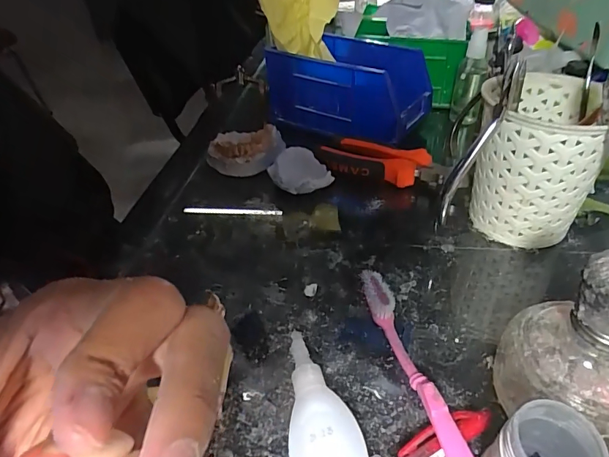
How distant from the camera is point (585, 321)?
0.178 meters

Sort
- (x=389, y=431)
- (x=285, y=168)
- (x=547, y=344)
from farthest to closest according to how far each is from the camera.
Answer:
(x=285, y=168) > (x=389, y=431) > (x=547, y=344)

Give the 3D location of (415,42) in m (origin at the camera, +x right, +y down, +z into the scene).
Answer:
(0.139, -0.232, 0.501)

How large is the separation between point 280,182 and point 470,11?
445 mm

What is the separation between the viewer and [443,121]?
527 mm

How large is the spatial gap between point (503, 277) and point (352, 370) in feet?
0.583

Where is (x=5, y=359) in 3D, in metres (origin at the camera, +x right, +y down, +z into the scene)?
(-0.083, 0.037, 0.128)

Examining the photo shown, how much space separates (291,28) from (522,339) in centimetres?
45.5

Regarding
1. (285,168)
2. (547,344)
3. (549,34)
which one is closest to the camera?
(547,344)

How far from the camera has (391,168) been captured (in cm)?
39.2

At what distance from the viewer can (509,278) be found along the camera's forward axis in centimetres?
34.3

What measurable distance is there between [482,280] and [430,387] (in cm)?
17.1

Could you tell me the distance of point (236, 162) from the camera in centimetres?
41.8

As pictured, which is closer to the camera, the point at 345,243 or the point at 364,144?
the point at 345,243

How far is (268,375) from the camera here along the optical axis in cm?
25.0

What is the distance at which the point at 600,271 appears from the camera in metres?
0.167

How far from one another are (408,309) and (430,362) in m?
0.042

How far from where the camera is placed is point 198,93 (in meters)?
1.325

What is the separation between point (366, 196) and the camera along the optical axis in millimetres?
388

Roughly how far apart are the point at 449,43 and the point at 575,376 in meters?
0.431

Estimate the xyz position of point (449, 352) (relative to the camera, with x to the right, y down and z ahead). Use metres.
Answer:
(0.090, 0.077, 0.252)

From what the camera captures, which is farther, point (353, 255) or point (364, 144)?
point (364, 144)

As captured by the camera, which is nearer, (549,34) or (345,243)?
(345,243)
